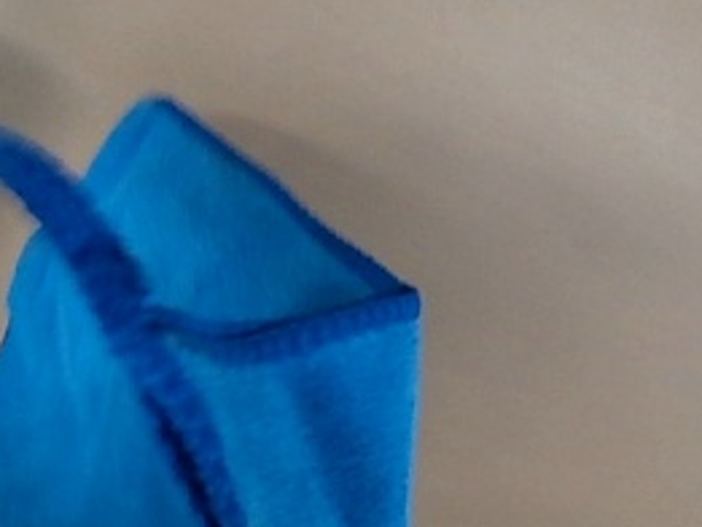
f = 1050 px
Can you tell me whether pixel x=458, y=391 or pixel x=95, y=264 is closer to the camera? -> Looks like pixel x=95, y=264.
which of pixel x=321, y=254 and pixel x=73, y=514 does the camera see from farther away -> It's pixel x=321, y=254.
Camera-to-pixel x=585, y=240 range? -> I'd say 47.3 centimetres.
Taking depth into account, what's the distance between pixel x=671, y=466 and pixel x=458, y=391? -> Roughly 13.0 centimetres.
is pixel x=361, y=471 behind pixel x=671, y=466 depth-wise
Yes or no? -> no
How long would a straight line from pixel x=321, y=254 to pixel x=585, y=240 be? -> I'd say 21.7 centimetres.
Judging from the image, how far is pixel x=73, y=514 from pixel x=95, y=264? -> Best guess: 6.0 centimetres.
